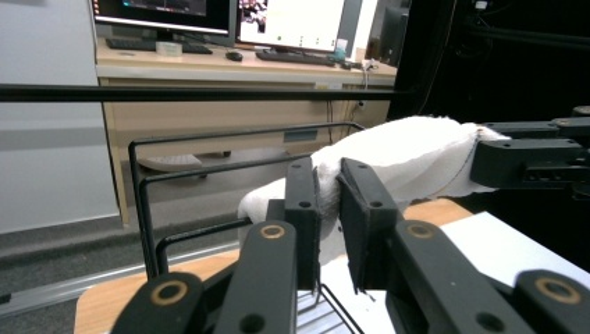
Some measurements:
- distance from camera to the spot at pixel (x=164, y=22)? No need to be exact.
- Around 5 ft.
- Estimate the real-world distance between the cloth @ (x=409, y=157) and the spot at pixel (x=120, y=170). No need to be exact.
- Just about 5 ft.
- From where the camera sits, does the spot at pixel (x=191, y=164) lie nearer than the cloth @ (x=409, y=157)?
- No
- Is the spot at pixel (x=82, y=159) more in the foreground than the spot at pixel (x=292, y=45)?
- Yes
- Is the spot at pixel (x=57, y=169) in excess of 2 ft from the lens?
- Yes
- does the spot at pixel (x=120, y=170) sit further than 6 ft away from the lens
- No
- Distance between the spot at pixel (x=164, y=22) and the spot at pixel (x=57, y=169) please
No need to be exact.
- Looks like 3 ft.
